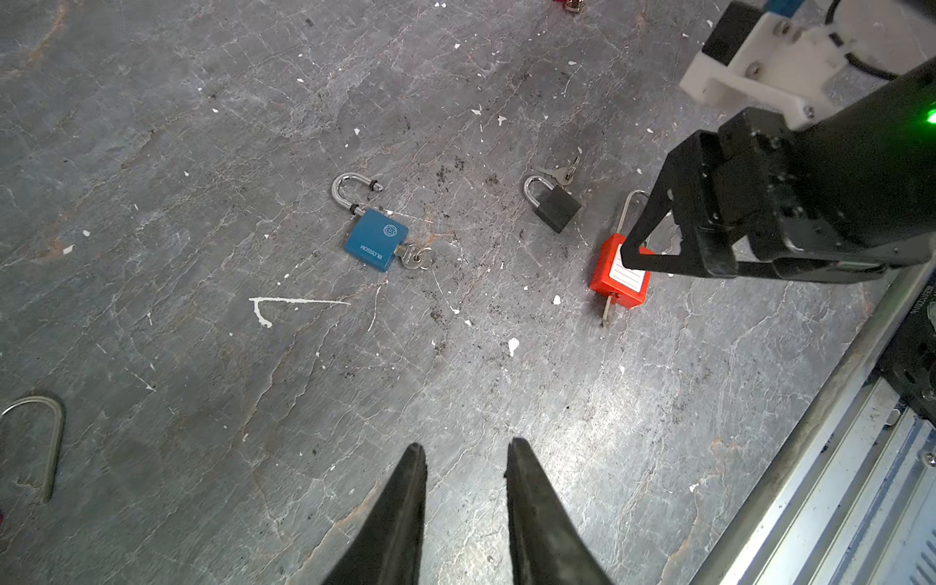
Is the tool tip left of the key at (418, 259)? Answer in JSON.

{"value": false}

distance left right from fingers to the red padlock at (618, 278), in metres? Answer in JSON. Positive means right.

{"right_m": 0.122}

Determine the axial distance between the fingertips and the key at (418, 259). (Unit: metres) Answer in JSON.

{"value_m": 0.176}

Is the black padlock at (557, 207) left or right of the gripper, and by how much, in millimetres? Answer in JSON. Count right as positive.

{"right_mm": 81}

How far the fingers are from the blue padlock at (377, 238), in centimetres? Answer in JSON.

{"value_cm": 18.4}

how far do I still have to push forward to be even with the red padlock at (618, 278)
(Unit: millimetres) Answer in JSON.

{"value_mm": 168}

